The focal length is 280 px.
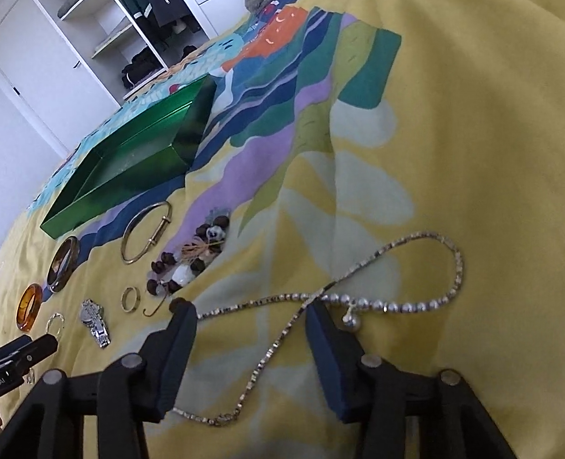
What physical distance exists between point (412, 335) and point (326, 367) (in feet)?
0.108

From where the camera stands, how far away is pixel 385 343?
3.59 inches

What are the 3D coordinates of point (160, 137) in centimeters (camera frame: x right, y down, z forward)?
(-17.9, -13.9, 37.1)

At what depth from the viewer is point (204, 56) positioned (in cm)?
71.8

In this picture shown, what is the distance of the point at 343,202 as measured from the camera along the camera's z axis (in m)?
0.136

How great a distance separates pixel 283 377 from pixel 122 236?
0.227 metres

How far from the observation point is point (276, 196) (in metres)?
0.171

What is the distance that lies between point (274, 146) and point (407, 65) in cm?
12.0

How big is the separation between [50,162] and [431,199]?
9.636 ft

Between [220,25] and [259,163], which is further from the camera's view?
[220,25]

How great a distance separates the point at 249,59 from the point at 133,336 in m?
0.374

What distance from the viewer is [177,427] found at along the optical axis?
0.346 ft

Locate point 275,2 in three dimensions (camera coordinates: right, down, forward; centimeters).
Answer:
(0.2, -58.1, 54.2)

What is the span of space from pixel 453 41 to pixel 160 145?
0.364 m

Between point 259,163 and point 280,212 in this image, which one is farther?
point 259,163

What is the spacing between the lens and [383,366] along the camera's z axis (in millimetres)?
73

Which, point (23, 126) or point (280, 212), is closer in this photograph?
point (280, 212)

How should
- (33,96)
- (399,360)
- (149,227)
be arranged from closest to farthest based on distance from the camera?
(399,360), (149,227), (33,96)

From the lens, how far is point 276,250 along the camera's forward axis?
0.145m

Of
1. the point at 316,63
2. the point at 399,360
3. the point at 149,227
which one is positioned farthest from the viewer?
the point at 149,227

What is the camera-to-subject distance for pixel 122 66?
1.511 meters

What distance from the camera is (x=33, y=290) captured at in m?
0.286

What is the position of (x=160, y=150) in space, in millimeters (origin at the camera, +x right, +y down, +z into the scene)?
(-116, -77, 245)
